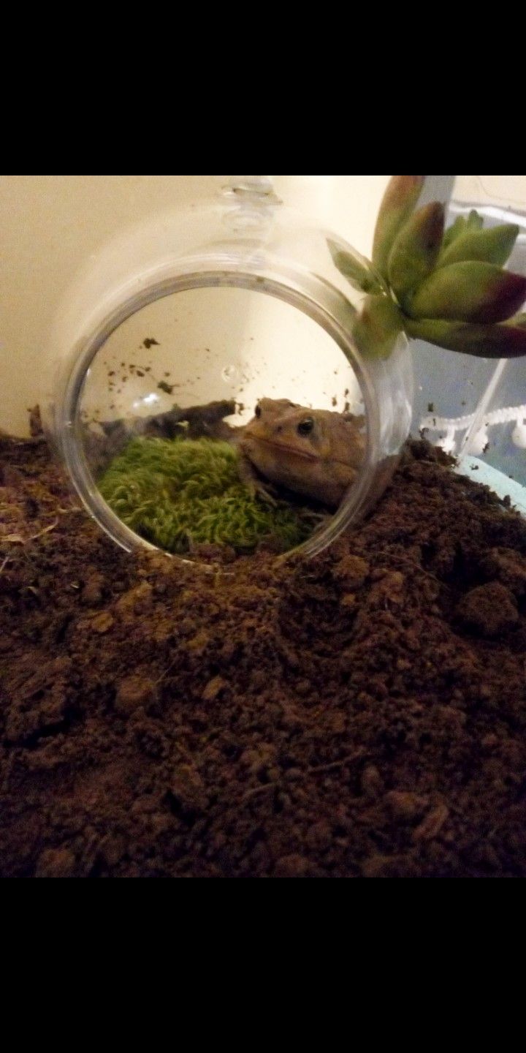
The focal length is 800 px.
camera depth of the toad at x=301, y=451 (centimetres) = 30
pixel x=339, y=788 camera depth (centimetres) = 20
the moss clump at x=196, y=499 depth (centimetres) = 31
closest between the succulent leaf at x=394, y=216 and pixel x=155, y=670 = pixel x=155, y=670
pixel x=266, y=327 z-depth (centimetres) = 34
